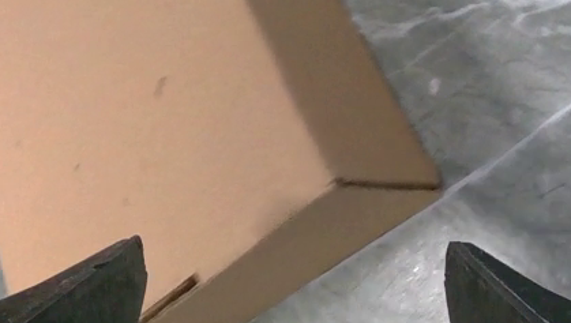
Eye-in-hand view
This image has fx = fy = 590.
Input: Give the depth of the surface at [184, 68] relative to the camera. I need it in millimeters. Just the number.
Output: 191
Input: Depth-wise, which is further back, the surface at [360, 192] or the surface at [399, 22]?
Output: surface at [399, 22]
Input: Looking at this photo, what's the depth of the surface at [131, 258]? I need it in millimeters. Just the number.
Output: 141
